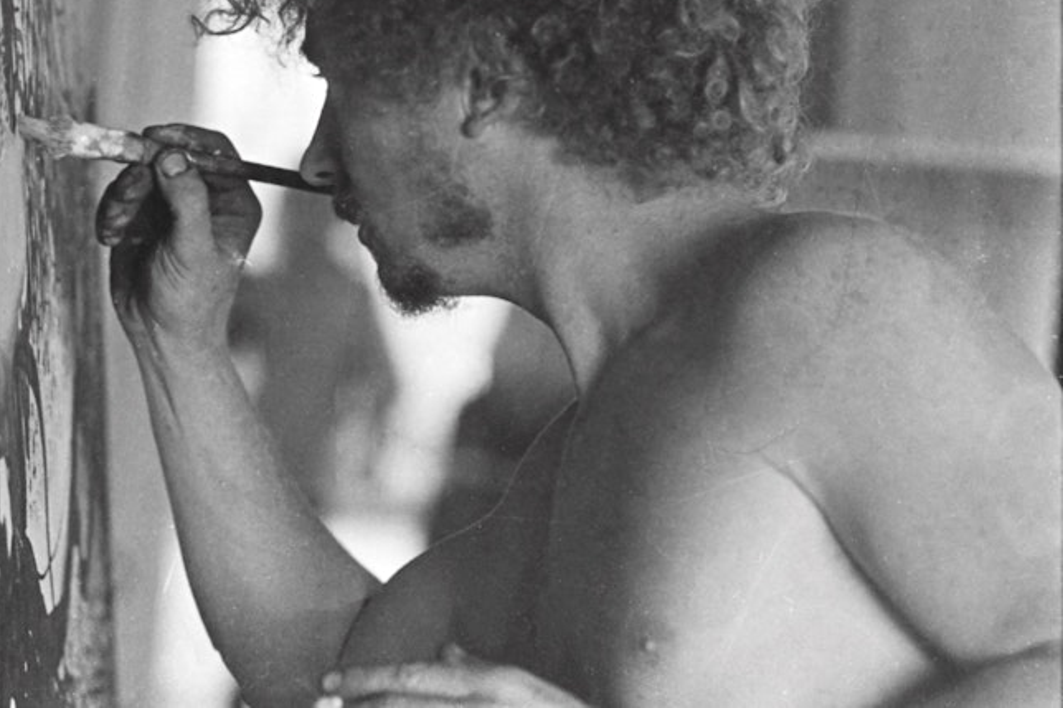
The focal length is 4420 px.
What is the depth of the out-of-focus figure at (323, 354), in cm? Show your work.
Opposite edges: (281, 195), (329, 515)
True span ~ 16.2 cm
Apparent span = sqrt((329 - 281)**2 + (515 - 195)**2) = 324 px
Distance from the camera = focal length * true span / apparent span = 4420 * 16.2 / 324 = 221.0 cm
